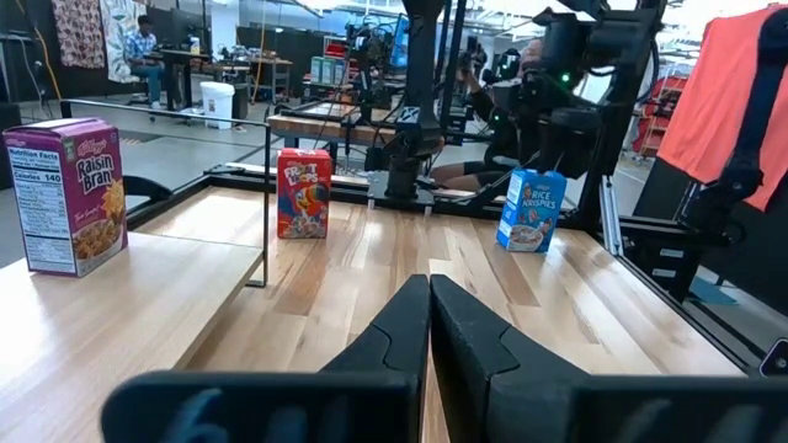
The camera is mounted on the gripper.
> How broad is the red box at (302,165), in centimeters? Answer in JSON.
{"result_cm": 7.1}
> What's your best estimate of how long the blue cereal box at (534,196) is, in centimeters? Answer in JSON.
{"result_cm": 12.3}
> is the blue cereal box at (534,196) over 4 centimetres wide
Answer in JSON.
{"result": true}
